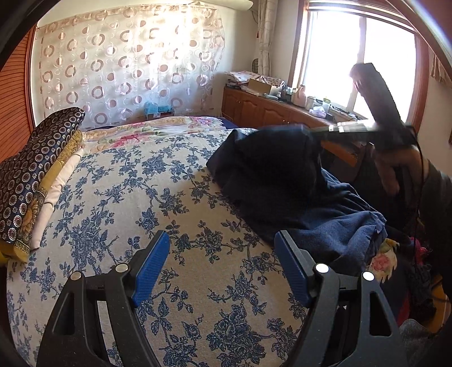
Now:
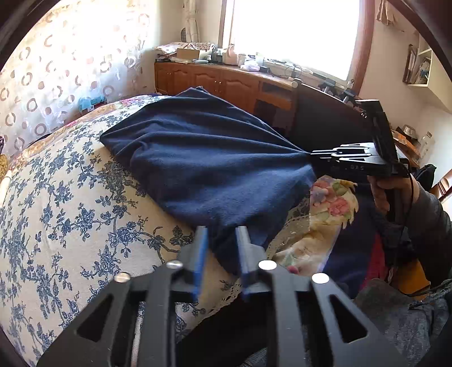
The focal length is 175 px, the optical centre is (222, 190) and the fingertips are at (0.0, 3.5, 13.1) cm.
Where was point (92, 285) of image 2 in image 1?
[223, 309]
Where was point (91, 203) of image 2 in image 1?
[216, 224]
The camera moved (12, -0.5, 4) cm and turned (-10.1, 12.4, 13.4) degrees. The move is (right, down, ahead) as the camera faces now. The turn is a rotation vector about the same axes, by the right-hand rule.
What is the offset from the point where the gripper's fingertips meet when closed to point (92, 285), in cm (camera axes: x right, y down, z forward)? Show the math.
Same point in image 1: (223, 309)
Lens distortion: too large to triangulate
Estimated depth ≈ 11.7 cm
Right of the camera ≈ -12.8 cm
Down from the camera ≈ 9.4 cm
Offset = (right, down, depth) − fingertips = (-12.8, 9.4, 11.7) − (0.0, 3.5, 13.1) = (-12.8, 5.9, -1.4) cm
If I closed now, would that point be between the fingertips? no
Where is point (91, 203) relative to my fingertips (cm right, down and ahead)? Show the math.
Same point in image 1: (216, 224)
Lens distortion: too large to triangulate
Estimated depth ≈ 18.1 cm
Right of the camera ≈ -17.0 cm
Down from the camera ≈ 1.7 cm
Offset = (right, down, depth) − fingertips = (-17.0, 1.7, 18.1) − (0.0, 3.5, 13.1) = (-17.0, -1.8, 5.0) cm
If I closed now, would that point be between the fingertips? no
